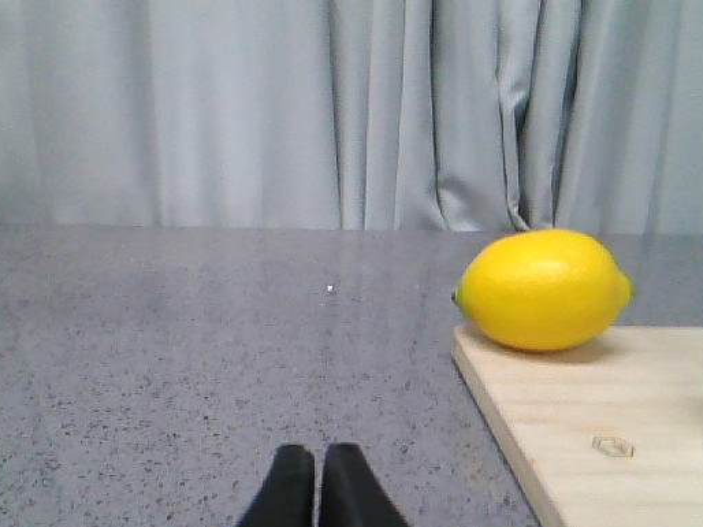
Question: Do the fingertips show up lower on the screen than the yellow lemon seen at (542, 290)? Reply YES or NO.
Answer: YES.

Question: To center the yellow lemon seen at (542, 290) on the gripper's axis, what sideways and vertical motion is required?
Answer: It's 11.9 cm right and 4.6 cm down.

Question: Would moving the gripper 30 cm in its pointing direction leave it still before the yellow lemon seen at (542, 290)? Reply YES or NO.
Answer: NO.

